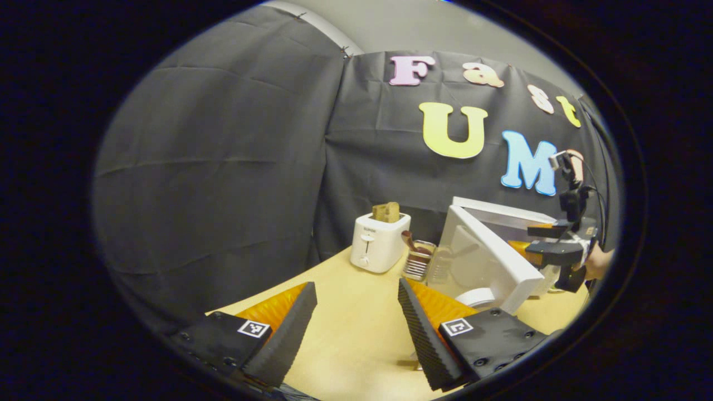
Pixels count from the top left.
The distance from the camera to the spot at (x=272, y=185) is 26 inches.
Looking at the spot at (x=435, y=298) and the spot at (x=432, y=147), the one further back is the spot at (x=432, y=147).
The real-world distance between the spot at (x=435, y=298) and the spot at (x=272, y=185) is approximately 28 inches.
